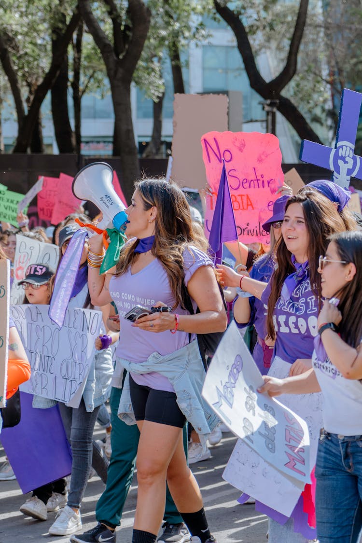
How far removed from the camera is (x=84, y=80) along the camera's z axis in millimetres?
50781

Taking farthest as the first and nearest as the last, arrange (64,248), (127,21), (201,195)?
(127,21), (201,195), (64,248)

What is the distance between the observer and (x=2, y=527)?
9297 mm

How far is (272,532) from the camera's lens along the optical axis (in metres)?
6.63

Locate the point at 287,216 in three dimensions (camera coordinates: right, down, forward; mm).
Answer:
(461, -237, 6613)

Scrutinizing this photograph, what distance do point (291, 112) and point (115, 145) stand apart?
7619 millimetres

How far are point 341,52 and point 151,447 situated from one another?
35947 mm

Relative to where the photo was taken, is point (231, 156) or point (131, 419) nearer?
point (131, 419)

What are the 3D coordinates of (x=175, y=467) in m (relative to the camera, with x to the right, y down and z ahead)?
(-0.02, 0.93, 7.24)

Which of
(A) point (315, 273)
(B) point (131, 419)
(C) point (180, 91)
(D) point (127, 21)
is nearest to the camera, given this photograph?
(A) point (315, 273)

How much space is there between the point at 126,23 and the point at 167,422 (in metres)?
24.1

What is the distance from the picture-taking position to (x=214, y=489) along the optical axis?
10.7 meters

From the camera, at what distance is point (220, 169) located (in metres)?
10.3

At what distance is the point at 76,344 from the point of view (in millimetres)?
9391

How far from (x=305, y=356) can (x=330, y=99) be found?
49.2 meters

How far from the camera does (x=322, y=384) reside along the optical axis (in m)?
5.52

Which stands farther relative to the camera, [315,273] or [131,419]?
[131,419]

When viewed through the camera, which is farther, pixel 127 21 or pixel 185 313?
pixel 127 21

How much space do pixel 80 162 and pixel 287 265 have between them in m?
21.2

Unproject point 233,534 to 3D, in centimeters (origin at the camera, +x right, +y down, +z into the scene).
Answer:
(30, 152, 884)

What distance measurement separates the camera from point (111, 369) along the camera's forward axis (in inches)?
385

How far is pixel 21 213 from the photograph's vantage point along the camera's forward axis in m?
17.2

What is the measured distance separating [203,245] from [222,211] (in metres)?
0.83
